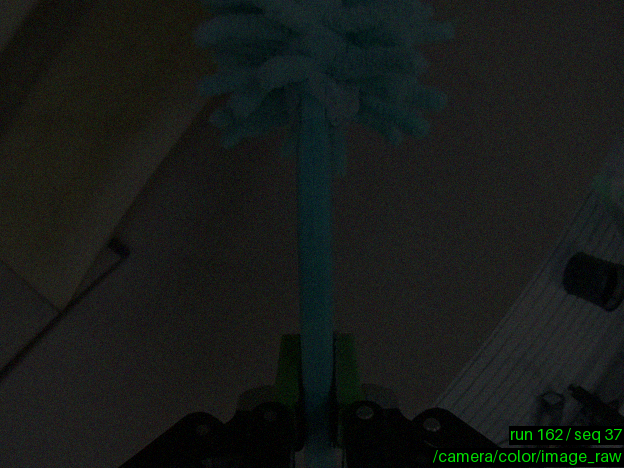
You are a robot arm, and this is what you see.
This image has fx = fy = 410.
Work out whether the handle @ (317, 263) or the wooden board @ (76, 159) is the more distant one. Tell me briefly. Looks like the wooden board.
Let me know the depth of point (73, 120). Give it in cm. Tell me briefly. About 19.4 centimetres.
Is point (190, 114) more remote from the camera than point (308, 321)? yes
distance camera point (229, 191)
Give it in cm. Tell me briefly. Approximately 37.5 centimetres.
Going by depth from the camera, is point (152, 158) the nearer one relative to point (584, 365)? yes
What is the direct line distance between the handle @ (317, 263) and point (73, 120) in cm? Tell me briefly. Estimated: 16.8 centimetres.
